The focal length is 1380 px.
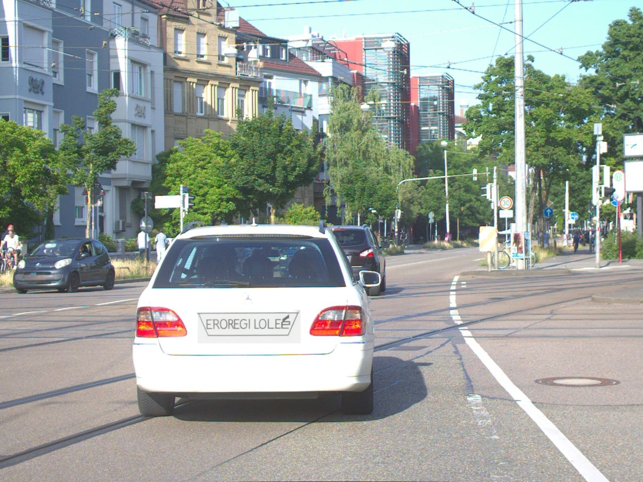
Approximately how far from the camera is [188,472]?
8.36 metres

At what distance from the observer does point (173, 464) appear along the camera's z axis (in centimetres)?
863

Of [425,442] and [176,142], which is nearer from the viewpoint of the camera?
[425,442]

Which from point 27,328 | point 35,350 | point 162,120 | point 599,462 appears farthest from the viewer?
point 162,120

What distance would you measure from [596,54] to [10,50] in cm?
3430

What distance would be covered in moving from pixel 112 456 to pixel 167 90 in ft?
230

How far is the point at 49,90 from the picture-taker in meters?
60.3

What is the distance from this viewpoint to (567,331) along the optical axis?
63.2 feet

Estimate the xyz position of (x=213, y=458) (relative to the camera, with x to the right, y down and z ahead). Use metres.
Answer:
(-0.69, 1.37, 8.78)

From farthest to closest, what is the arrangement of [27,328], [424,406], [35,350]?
[27,328] > [35,350] > [424,406]

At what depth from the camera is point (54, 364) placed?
1508 cm

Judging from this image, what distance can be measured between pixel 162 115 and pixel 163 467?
6656 cm

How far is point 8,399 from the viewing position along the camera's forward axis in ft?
39.3

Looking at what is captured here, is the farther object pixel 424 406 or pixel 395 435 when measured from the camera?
pixel 424 406

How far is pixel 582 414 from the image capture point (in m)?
10.8

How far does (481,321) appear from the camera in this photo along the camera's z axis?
71.1ft

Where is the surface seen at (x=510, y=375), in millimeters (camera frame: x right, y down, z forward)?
(1862, 1317, 13587)

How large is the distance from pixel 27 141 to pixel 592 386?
35.8 meters

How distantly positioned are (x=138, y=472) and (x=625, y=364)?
749 centimetres

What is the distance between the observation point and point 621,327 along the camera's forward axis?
19758 millimetres

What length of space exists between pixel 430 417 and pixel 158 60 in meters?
65.1

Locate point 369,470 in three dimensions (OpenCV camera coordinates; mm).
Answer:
(299, 1403, 8485)
